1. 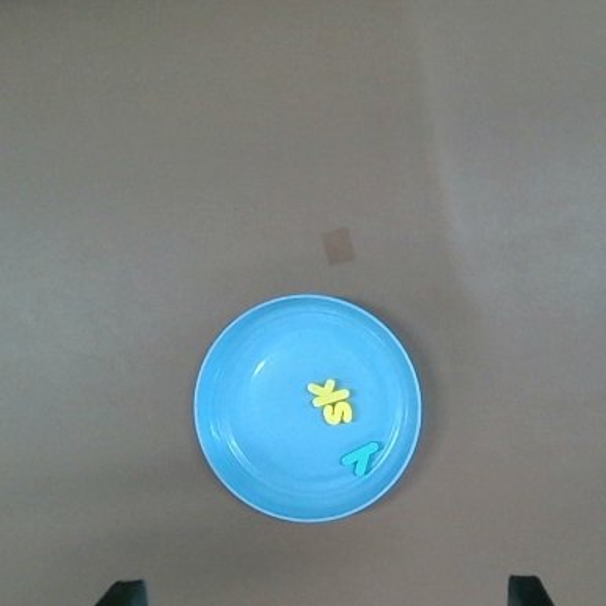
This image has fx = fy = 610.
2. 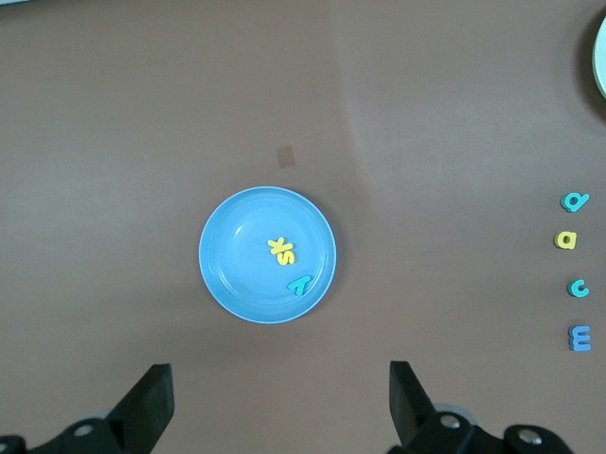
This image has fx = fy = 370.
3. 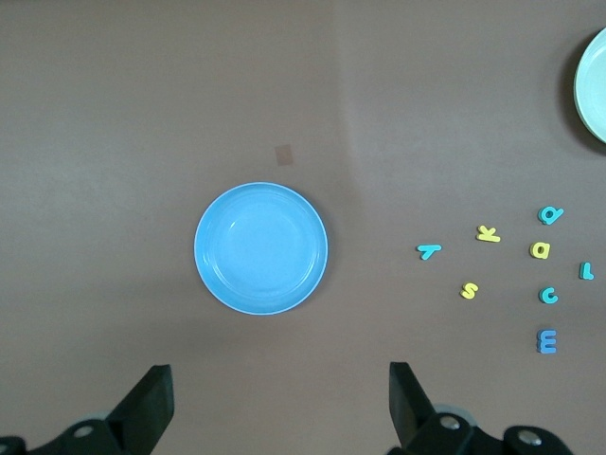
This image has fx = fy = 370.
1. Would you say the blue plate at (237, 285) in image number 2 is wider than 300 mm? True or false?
False
